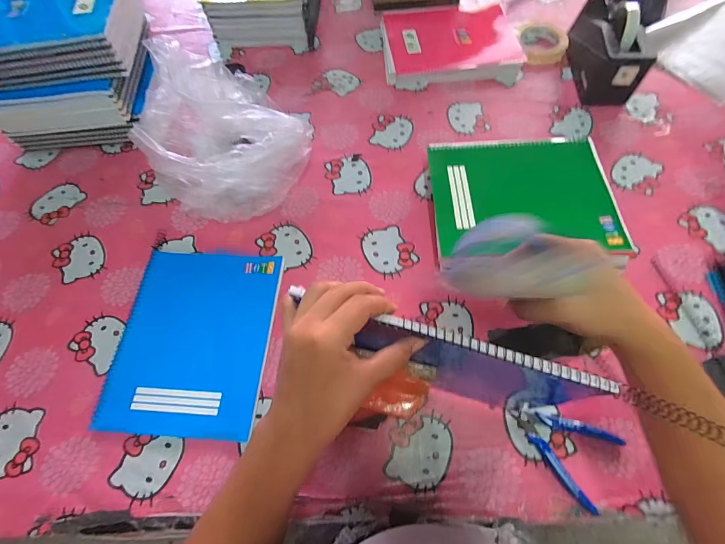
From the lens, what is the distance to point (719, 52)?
724mm

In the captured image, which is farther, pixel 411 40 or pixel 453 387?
pixel 411 40

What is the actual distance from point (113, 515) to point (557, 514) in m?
0.492

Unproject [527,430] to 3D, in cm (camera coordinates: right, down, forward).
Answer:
(19.3, 18.5, 42.5)

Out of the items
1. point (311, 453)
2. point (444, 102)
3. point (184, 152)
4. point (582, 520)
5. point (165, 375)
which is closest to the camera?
point (311, 453)

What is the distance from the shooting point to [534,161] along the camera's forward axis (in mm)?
536

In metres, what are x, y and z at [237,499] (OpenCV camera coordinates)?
(-0.085, 0.154, 0.247)

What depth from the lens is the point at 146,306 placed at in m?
0.507

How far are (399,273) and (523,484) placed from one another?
293 millimetres

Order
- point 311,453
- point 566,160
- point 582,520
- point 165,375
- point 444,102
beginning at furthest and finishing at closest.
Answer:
point 444,102
point 566,160
point 165,375
point 582,520
point 311,453

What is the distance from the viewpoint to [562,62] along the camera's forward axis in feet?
2.387

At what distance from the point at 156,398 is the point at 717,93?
3.475 ft

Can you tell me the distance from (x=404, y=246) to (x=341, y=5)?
671 millimetres

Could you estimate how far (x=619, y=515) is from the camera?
38.7cm

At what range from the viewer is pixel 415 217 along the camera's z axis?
570 mm

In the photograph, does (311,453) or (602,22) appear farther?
(602,22)

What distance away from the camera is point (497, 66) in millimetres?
702

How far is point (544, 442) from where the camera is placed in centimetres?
41.6

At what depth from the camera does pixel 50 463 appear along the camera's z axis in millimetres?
434

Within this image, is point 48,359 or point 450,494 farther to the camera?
point 48,359

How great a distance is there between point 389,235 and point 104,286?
1.420 ft

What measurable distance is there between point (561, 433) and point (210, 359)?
45.0cm

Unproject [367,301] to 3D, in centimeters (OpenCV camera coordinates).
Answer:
(0.4, 2.1, 26.1)
